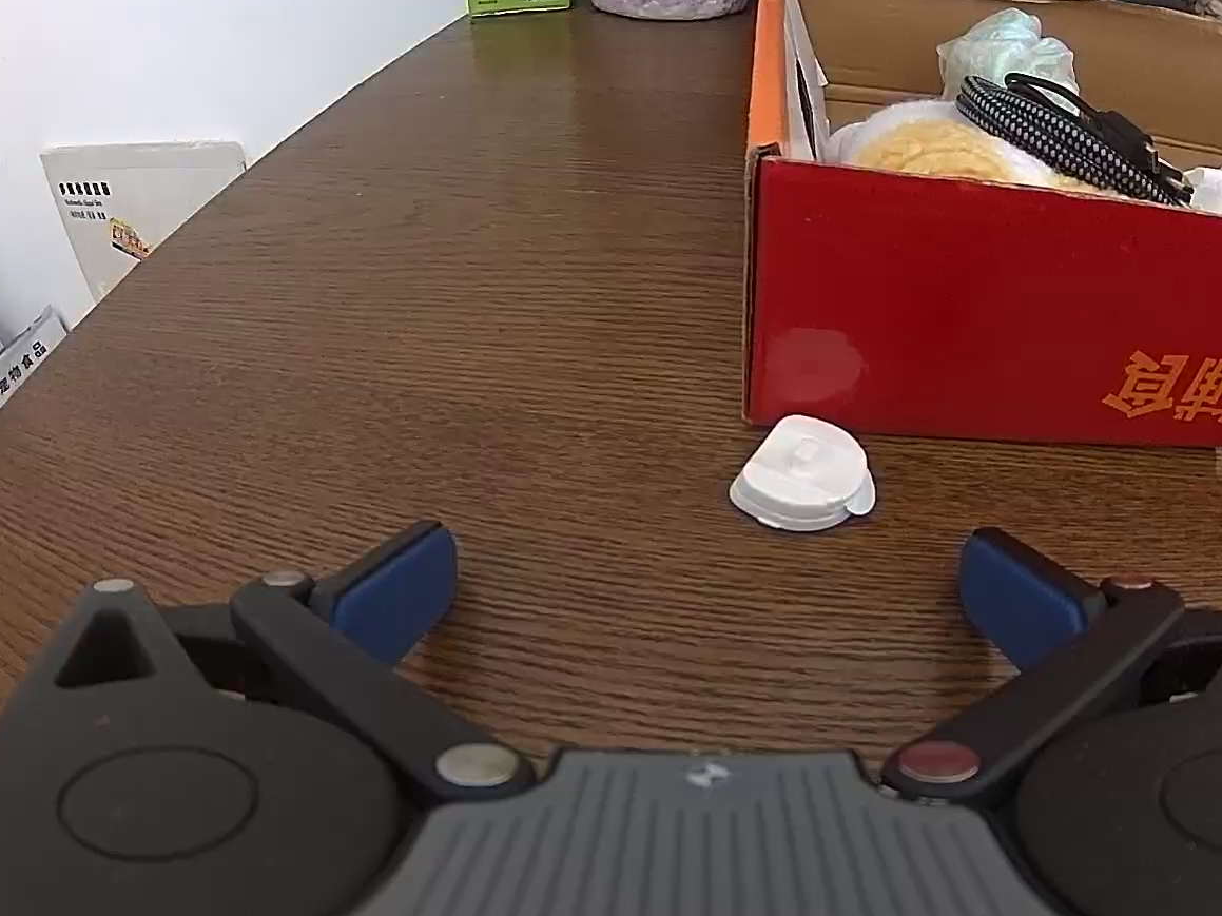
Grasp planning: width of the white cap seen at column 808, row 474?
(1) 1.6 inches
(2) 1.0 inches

(2)

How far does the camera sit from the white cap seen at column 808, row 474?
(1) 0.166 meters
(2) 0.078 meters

(1)

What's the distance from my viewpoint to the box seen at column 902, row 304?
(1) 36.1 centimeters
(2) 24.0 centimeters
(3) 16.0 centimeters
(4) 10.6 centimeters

(3)

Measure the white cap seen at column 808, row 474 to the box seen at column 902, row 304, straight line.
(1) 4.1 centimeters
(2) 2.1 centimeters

(1)

